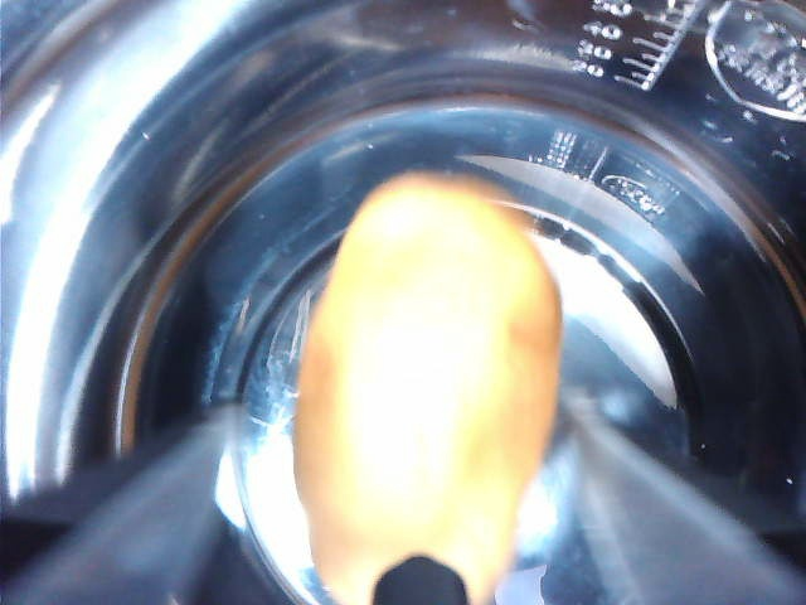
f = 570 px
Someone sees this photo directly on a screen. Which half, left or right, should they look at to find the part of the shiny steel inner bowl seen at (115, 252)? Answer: Left
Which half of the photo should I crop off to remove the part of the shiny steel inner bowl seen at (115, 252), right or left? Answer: Left
